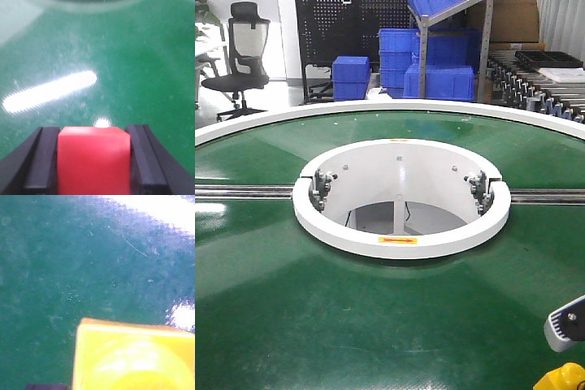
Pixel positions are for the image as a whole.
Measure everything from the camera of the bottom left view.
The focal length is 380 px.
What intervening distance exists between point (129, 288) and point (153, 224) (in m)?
0.06

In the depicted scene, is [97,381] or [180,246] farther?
[180,246]

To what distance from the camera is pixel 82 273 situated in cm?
30.8

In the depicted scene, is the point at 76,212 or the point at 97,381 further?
the point at 76,212

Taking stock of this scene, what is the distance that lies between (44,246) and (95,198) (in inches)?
2.43

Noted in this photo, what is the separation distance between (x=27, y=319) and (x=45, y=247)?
6.2 cm

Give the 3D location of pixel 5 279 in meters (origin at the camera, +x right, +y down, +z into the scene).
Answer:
(-0.072, -0.010, 0.303)

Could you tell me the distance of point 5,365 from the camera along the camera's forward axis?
283 millimetres

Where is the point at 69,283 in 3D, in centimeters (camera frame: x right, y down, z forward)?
(-2.2, -0.7, 30.4)

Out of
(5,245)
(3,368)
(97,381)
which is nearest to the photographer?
(97,381)

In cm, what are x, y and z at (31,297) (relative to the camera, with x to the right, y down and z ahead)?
(-5.1, 0.4, 29.9)

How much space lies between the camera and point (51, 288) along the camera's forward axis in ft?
0.99

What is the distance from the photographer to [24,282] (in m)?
0.30

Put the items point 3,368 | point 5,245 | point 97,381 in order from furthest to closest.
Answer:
point 5,245 > point 3,368 > point 97,381

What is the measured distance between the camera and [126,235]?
31.9 centimetres

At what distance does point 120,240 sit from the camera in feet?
1.04

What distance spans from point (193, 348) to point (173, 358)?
16 millimetres

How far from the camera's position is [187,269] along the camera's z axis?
308mm

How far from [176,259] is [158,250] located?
0.056 ft

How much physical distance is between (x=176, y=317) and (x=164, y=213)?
92 mm

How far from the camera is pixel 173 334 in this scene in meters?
0.10

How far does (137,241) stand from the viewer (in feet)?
1.04

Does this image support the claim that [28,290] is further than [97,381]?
Yes
